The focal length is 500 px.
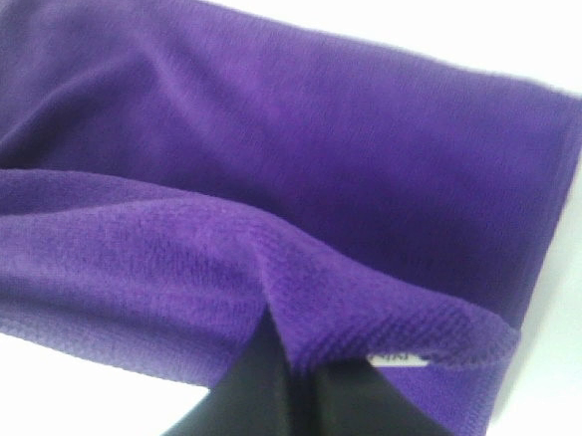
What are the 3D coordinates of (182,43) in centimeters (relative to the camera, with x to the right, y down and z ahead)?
(-4.9, -7.9, 22.3)

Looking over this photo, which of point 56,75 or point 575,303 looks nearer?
point 575,303

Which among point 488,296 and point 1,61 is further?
point 1,61

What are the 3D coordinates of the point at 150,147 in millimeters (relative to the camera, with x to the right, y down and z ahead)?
(-63, -31, 223)

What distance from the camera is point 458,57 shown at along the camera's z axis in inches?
7.84

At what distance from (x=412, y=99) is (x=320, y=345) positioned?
134 mm

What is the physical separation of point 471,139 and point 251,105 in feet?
0.295

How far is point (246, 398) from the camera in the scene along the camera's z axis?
7.6 centimetres

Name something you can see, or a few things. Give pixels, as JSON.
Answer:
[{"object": "little white tag", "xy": [400, 360]}]

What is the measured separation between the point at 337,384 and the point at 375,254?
12.0cm

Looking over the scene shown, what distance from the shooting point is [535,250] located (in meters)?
0.184

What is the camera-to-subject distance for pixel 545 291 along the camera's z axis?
0.625 feet

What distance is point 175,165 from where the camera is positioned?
0.716ft

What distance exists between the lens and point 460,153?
189 mm

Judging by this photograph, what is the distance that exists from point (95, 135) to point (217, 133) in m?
0.063

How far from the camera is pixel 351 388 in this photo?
0.079 metres

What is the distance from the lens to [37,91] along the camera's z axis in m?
0.243

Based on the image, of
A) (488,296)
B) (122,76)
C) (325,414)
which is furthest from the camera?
(122,76)
